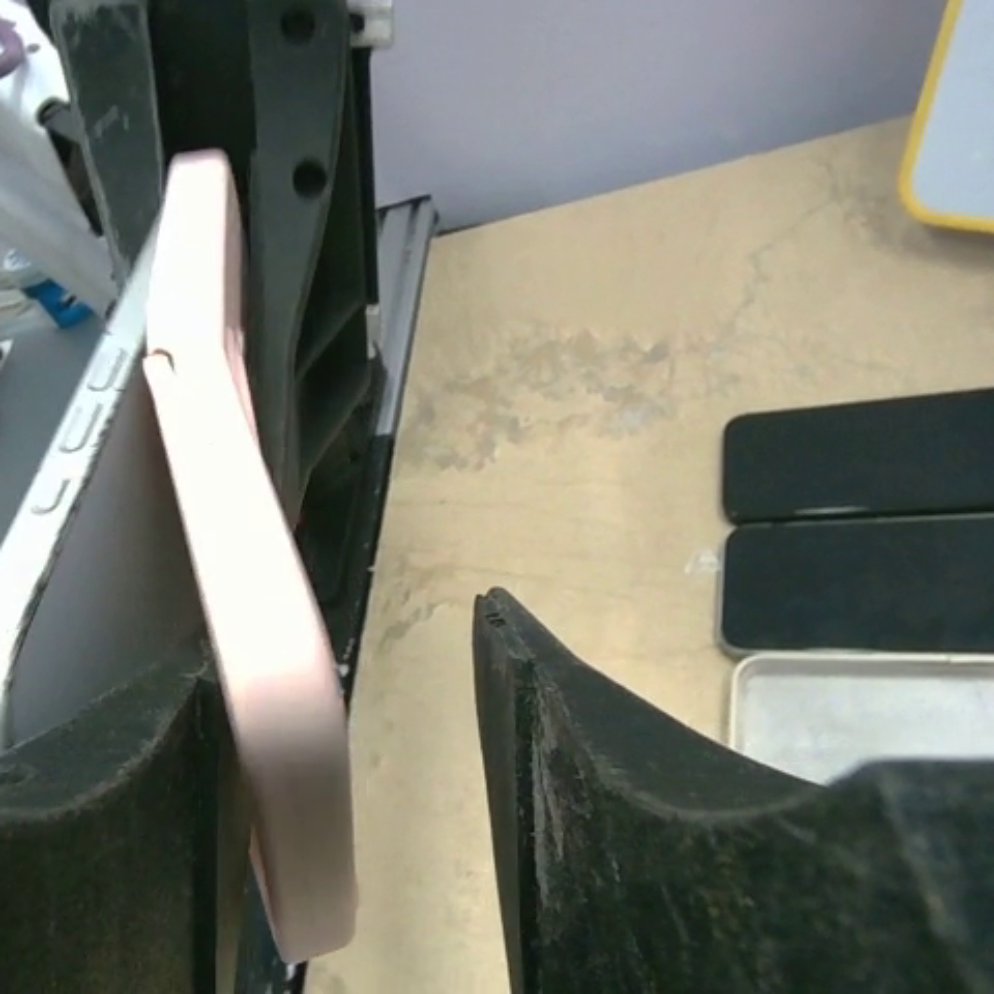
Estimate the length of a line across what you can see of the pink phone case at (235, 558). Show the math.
True size ≈ 1.2 cm
Edge pixels: (194, 567), (295, 546)
Size in pixels = √((295 − 194)² + (567 − 546)²) = 103 px
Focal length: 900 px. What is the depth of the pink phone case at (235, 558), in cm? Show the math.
Depth = focal length × true size ÷ size in pixels = 900 × 1.2 ÷ 103 = 10.5 cm
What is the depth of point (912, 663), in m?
0.365
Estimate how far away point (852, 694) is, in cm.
36.9
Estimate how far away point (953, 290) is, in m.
0.480
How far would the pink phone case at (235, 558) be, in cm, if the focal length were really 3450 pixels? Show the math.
Depth = focal length × true size ÷ size in pixels = 3450 × 1.2 ÷ 103 = 40.2 cm
